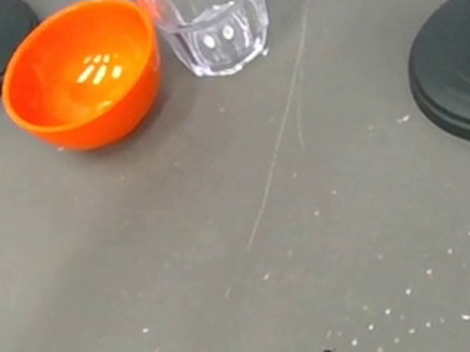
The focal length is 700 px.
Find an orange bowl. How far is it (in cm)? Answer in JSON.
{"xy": [82, 75], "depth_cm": 49.1}
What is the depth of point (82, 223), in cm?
47.3
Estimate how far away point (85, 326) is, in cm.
43.7
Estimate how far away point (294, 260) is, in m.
0.399
